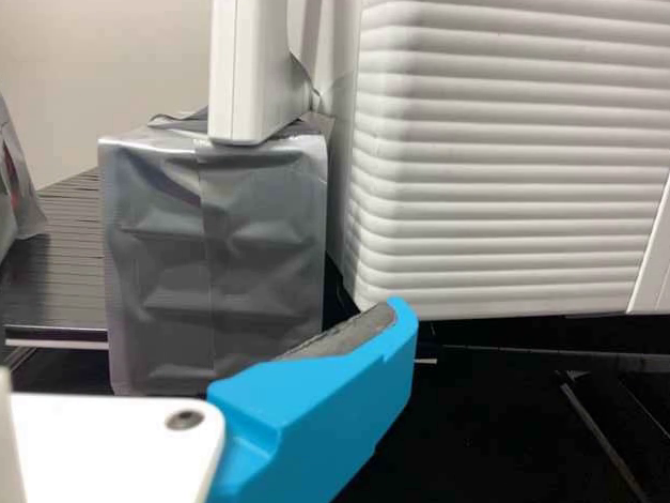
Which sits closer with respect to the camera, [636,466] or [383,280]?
[383,280]

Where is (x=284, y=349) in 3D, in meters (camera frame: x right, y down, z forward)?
(-0.023, 0.045, 0.213)

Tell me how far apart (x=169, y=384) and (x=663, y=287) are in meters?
0.223

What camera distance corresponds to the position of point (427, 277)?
187 mm

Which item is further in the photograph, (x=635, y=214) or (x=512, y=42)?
(x=635, y=214)

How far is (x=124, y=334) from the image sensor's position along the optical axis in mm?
204

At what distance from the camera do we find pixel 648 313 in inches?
8.22

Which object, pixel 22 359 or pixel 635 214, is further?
pixel 22 359

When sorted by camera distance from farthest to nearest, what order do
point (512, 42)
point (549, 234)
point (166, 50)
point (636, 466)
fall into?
point (166, 50)
point (636, 466)
point (549, 234)
point (512, 42)

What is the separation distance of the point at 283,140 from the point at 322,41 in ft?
0.311

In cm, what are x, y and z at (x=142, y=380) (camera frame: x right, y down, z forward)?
(-8.7, 5.8, 21.3)

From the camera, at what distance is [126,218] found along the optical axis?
0.617ft

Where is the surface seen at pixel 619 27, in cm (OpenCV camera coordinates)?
(10.0, -7.9, 16.7)

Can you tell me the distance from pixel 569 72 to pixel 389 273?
0.098 metres

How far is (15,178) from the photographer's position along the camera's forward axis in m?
0.320

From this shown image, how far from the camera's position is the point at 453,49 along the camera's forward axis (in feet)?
0.535

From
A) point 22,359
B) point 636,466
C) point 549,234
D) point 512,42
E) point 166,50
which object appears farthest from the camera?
point 166,50

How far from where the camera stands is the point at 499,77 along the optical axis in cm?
16.8

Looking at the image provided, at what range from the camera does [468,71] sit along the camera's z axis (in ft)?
0.544

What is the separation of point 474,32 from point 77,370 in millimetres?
249

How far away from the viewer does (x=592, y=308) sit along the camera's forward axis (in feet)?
0.664

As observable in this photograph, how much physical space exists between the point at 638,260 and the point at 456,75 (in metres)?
0.112

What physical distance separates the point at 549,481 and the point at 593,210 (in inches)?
9.31
